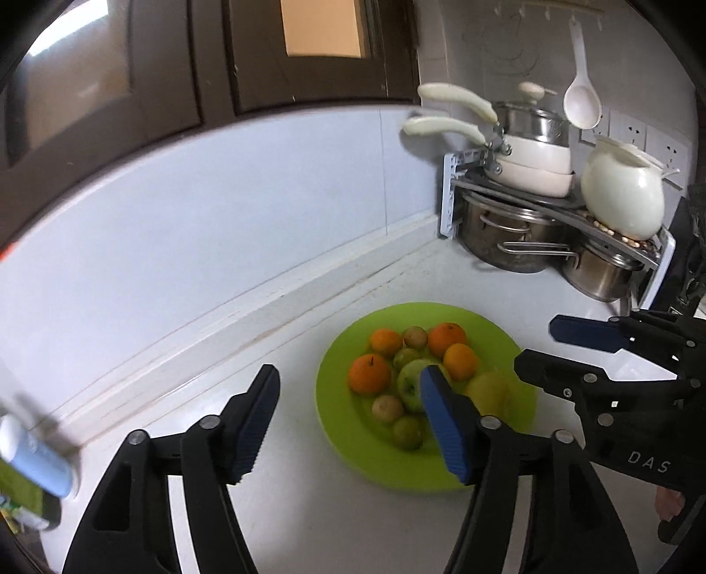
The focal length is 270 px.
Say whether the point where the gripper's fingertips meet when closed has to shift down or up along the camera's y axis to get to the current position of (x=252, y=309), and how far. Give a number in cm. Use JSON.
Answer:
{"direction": "up", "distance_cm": 2.3}

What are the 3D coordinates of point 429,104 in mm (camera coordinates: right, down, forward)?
(152, -375, 409)

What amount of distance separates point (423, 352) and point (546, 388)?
6.81 inches

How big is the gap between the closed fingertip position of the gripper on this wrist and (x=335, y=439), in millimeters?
114

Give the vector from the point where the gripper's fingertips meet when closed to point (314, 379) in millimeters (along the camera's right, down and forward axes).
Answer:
(-38, 51, 151)

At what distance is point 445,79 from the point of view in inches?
13.84

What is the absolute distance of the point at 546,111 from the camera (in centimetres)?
25.6

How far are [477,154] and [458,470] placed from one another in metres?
0.535

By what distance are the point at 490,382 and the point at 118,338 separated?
375 mm

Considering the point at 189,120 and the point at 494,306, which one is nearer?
the point at 189,120

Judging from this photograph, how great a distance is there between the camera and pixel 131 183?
0.171m

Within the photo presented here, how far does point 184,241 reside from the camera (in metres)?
0.234

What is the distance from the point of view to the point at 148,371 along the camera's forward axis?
0.802 ft

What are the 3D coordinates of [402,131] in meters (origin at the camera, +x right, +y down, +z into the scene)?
(0.078, -0.251, 0.345)

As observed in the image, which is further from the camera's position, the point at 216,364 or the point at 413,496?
the point at 216,364

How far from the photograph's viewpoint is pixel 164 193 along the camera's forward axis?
198 millimetres

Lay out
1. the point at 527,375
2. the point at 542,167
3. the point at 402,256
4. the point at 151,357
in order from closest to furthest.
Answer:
1. the point at 527,375
2. the point at 151,357
3. the point at 542,167
4. the point at 402,256

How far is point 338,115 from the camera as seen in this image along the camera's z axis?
10.79 inches

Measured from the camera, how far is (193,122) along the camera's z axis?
8.92 inches

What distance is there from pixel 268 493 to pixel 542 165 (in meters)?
0.523

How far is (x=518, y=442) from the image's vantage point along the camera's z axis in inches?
2.54

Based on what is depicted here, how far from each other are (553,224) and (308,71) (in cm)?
42.2

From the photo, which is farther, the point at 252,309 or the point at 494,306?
the point at 494,306

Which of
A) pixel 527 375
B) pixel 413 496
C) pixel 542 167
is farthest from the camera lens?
pixel 542 167

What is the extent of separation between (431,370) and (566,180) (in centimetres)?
40.9

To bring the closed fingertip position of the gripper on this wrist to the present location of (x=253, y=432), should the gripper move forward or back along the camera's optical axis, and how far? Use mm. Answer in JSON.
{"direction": "back", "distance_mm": 51}

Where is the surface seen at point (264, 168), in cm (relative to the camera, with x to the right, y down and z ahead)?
(-9.1, -13.9, 25.6)
